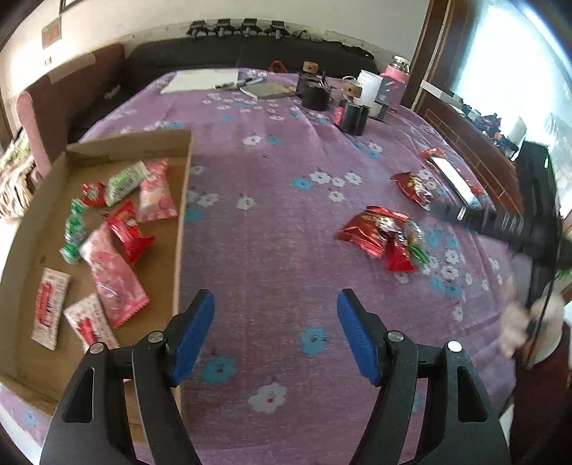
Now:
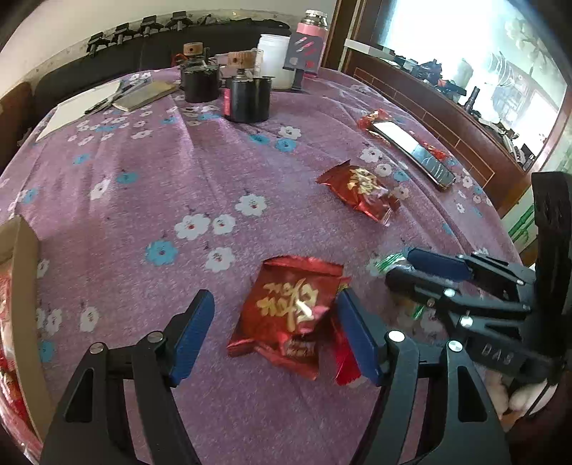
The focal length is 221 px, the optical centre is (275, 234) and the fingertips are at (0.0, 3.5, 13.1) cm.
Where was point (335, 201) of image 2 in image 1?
[399, 192]
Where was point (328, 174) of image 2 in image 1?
[396, 176]
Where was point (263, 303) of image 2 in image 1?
[364, 216]
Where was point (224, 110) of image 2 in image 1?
[335, 121]
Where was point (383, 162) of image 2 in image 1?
[431, 181]
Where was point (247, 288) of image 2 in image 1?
[351, 213]
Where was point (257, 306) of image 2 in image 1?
[361, 216]
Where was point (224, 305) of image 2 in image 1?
[339, 216]
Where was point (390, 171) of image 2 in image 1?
[435, 187]
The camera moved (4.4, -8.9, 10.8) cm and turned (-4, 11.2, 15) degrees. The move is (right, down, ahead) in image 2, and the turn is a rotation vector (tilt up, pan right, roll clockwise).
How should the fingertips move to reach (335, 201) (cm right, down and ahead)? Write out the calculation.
Match in image 1: (399, 192)
Lens distortion: too large to triangulate
Estimated depth ≈ 19.1 cm
Right of the camera ≈ 5.3 cm
Down from the camera ≈ -3.0 cm
From the fingertips = (right, down, depth) − fingertips = (5.3, -3.0, 19.1) − (0.0, 3.5, 13.1) = (5.3, -6.5, 6.0) cm
Between the fingers? no
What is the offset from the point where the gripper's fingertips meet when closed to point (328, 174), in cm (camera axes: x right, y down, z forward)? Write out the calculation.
Match in image 1: (396, 176)
Lens distortion: too large to triangulate
Estimated depth ≈ 19.3 cm
Right of the camera ≈ 4.8 cm
Down from the camera ≈ -5.5 cm
From the fingertips = (right, down, depth) − fingertips = (4.8, -5.5, 19.3) − (0.0, 3.5, 13.1) = (4.8, -9.0, 6.2) cm
Between the fingers? no
